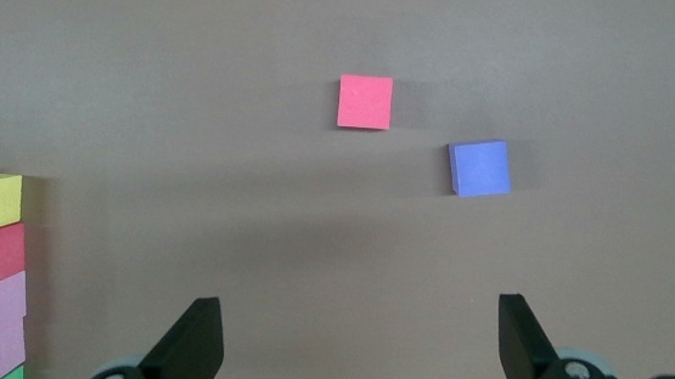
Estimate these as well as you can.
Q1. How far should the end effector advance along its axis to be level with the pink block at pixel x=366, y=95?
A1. 15.1 inches

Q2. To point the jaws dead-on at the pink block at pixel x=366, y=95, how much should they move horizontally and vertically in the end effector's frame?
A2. 0.6 inches to the left / 2.3 inches up

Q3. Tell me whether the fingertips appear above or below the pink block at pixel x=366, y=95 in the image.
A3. below

